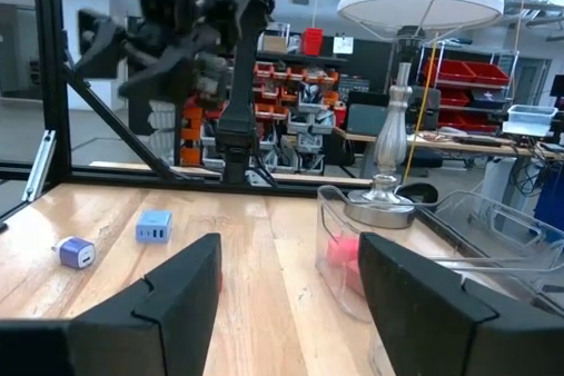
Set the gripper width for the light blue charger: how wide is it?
approx. 0.050 m
